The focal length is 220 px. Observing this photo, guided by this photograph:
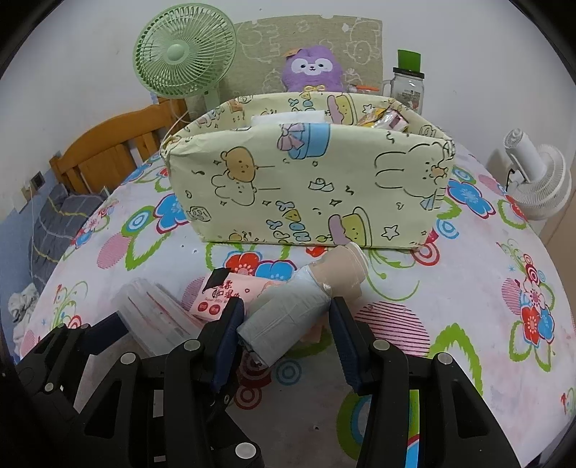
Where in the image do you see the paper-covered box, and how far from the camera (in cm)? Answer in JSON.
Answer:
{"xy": [306, 187], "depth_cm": 13.4}

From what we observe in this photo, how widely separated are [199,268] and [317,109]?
0.212m

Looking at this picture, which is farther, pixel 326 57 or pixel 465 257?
pixel 326 57

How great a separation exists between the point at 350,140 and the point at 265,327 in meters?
0.107

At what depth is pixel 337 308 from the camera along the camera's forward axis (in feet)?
0.342

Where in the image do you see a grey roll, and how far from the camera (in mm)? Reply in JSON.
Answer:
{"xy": [288, 313], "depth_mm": 110}

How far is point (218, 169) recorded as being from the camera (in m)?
0.130

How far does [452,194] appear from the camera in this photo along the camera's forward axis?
21.8cm

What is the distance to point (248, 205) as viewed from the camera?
15.2cm

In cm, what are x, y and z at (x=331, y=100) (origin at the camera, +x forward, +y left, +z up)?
(20.9, -5.2, 16.6)

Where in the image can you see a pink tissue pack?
[223,295]

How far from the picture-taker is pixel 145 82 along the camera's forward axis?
29.3 centimetres

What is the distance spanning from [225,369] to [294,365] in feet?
0.185

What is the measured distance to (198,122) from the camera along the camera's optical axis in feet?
0.531

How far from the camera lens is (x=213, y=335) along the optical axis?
84 millimetres

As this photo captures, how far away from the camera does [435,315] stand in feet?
0.417

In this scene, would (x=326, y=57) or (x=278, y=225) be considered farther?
(x=326, y=57)

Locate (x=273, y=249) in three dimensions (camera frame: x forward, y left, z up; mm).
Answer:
(182, 11, -2)

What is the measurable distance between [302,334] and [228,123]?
8.57 inches

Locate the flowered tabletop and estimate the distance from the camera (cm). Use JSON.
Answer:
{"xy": [467, 288], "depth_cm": 13.4}

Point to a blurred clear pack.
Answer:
[154,316]
